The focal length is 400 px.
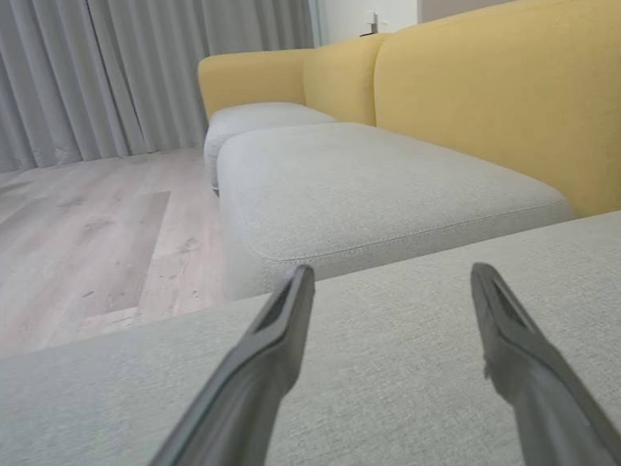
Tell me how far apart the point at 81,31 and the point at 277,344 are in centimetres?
370.4

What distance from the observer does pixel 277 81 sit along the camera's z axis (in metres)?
2.695

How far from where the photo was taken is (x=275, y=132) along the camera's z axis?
1324mm

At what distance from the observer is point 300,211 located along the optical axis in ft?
1.974

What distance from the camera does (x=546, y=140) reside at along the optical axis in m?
0.686

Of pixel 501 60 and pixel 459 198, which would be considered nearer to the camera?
pixel 459 198

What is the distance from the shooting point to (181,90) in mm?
3378

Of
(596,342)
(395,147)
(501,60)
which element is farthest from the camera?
(395,147)

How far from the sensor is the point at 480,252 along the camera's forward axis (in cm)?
36.9

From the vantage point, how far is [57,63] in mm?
3141

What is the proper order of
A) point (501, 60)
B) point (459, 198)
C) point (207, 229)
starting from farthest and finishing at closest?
1. point (207, 229)
2. point (501, 60)
3. point (459, 198)

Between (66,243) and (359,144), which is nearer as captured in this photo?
(359,144)

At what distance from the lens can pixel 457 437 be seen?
17.4 centimetres

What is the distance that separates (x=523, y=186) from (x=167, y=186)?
2.070 m

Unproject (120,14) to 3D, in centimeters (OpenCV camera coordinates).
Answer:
(-133.5, -156.0, 313.1)

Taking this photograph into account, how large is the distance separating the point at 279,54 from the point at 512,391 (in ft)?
9.578

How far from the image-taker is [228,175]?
1.006 meters

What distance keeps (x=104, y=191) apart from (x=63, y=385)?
2317 mm

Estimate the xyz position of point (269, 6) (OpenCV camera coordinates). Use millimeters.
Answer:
(-317, -1820, 3319)

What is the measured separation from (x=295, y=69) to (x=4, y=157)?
88.21 inches

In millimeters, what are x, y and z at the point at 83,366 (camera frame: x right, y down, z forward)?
(-157, 94, 305)

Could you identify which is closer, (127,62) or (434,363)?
(434,363)

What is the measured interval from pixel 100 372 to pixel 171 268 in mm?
1072
